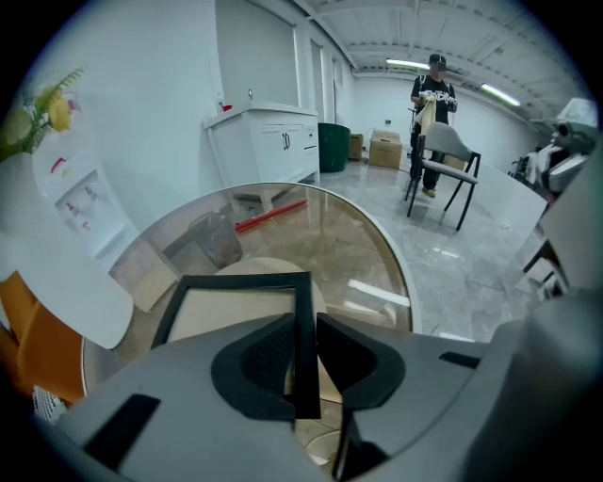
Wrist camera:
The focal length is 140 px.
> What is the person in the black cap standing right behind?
A chair
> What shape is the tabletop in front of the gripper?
Round
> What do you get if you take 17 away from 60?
Taking 17 away from 60 leaves 43.
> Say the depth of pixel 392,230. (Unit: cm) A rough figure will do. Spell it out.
eighty-seven centimetres
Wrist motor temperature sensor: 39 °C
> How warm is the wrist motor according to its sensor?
The wrist motor is at 39 °C.
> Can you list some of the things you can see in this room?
A glass table, a black frame, a chair, a person, cardboard boxes, a white cabinet and flowers
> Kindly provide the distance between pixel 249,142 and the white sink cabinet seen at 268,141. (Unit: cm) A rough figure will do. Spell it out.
fourteen centimetres
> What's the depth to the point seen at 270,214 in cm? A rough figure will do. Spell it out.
twenty-two centimetres
